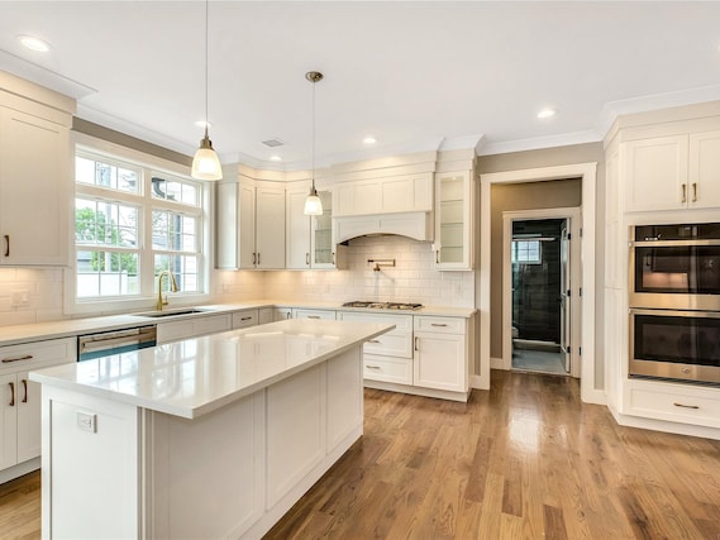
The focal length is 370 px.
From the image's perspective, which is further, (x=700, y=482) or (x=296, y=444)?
(x=700, y=482)

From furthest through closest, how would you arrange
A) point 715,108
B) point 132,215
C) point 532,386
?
point 532,386 > point 132,215 > point 715,108

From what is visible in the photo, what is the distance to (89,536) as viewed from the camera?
1.37 meters

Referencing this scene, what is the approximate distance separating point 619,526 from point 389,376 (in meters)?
2.29

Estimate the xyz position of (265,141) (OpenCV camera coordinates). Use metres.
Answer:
(-1.02, -1.38, 3.89)

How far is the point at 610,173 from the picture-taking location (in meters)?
3.57

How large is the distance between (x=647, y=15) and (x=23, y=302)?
4466 millimetres

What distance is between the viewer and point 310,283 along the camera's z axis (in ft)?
16.6

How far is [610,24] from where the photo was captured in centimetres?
214

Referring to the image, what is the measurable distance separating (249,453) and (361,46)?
2347 mm

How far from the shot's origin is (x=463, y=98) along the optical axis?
9.73 ft

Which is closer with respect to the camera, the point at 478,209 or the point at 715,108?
the point at 715,108

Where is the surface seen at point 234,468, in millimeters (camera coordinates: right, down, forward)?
(-562, 887, 1621)

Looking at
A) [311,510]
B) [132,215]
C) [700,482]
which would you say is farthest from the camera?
[132,215]

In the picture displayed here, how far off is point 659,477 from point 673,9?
9.08 feet

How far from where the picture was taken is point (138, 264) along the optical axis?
3656 millimetres

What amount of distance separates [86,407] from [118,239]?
2.63 m

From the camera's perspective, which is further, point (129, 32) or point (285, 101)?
point (285, 101)

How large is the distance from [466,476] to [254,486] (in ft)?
4.64

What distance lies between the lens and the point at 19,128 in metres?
2.45

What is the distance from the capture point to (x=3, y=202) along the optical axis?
2.36 metres

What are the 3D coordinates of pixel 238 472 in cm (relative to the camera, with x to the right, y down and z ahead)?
(-55, 92, 164)

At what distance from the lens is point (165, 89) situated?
8.96 ft
